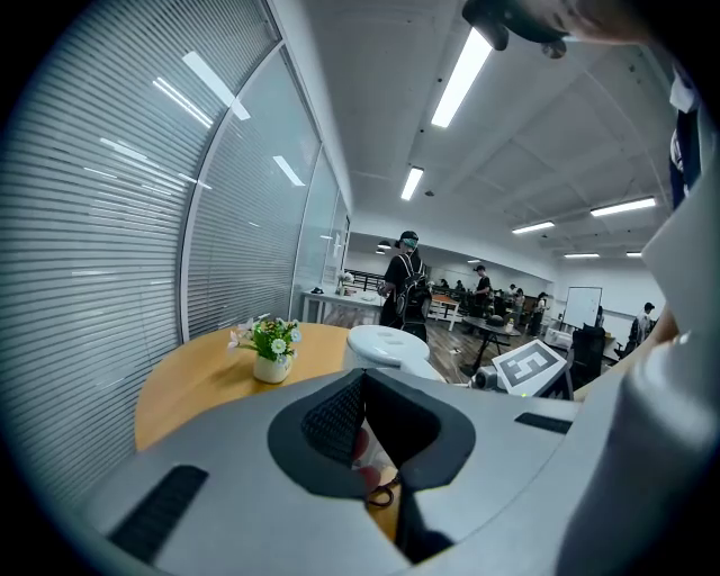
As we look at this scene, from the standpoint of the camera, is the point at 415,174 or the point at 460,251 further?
the point at 460,251

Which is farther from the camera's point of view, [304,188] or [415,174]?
[415,174]

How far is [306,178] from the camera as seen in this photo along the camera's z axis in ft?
4.307

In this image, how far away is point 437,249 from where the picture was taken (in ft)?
13.916

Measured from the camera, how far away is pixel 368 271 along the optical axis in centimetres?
457.6

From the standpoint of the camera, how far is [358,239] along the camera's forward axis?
442.9 centimetres

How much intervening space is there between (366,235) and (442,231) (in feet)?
6.680

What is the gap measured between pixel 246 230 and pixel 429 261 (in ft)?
14.368

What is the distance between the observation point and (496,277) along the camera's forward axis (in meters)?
4.159

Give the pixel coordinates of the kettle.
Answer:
[387, 348]

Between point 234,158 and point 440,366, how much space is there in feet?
9.459

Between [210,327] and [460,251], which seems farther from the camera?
[460,251]

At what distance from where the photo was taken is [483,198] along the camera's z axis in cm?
344.4

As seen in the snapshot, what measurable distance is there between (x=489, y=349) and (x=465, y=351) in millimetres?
636

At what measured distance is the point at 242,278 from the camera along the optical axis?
0.849 metres

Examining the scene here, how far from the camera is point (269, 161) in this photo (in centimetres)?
78.9

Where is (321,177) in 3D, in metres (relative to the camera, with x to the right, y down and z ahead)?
(-0.430, -1.189, 1.614)

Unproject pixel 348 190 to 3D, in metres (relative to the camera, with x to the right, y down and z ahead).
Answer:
(-0.261, -1.936, 3.112)
